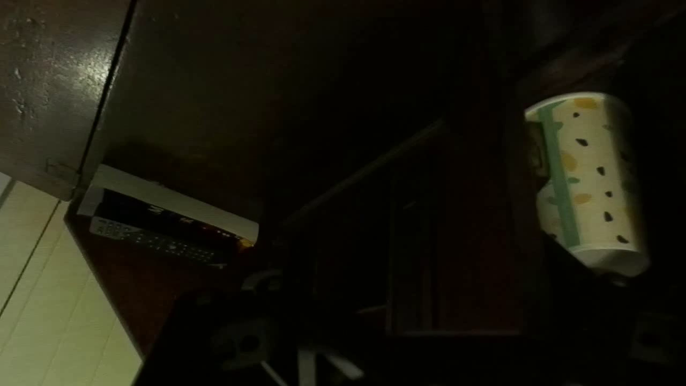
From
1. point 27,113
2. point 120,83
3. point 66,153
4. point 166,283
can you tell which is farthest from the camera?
point 166,283

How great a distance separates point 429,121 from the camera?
12.73 inches

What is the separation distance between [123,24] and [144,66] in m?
0.037

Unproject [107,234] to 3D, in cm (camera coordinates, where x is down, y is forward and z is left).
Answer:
(4.5, 46.2, 27.9)

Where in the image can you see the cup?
(592, 183)

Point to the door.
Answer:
(477, 247)

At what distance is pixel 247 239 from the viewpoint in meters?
0.506

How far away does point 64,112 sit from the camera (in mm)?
361

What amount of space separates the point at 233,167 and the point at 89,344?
29.85 inches

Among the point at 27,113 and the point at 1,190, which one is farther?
the point at 1,190

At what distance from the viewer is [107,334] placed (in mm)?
919

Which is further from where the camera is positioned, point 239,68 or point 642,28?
point 239,68

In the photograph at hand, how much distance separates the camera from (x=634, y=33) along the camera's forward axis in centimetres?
23.2

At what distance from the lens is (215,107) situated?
335 mm

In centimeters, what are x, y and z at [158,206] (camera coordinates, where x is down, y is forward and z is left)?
(1.2, 45.1, 21.5)

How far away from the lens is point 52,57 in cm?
30.4

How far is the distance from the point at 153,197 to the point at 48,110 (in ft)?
0.428

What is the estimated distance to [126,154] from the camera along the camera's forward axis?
411mm

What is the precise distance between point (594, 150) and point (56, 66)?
394 millimetres
